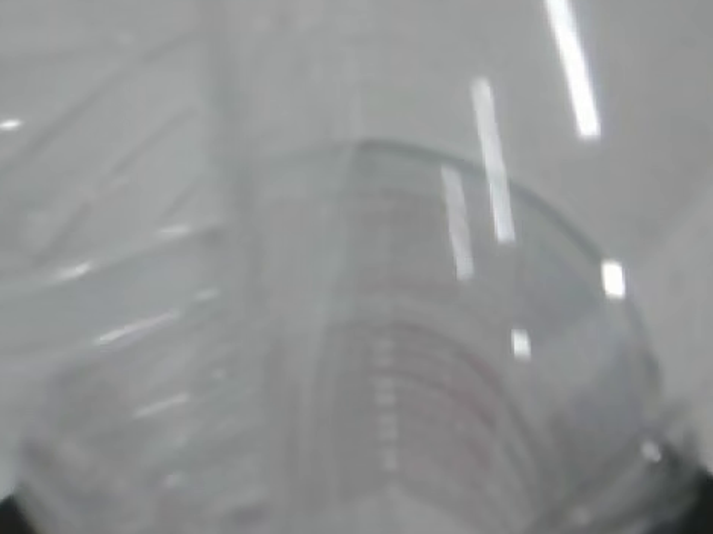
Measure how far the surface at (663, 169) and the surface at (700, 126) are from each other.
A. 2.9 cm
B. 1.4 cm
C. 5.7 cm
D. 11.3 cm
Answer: A
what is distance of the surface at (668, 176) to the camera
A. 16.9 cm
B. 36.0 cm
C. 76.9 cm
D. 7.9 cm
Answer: B
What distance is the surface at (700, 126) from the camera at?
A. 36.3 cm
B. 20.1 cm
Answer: A
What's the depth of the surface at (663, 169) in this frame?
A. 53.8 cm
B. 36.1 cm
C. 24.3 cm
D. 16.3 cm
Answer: B
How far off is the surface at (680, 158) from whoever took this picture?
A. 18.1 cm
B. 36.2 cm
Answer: B
